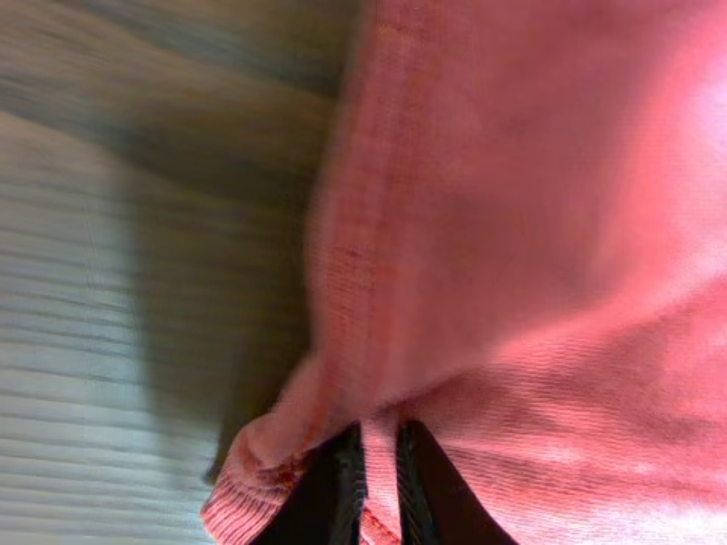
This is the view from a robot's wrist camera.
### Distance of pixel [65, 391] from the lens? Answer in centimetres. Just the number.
8.9

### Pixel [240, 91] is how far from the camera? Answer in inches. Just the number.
3.1

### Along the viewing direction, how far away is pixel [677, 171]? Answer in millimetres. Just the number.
95

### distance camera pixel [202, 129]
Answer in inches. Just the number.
3.1

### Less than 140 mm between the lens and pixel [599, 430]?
Yes.

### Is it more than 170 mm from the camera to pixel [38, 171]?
No.

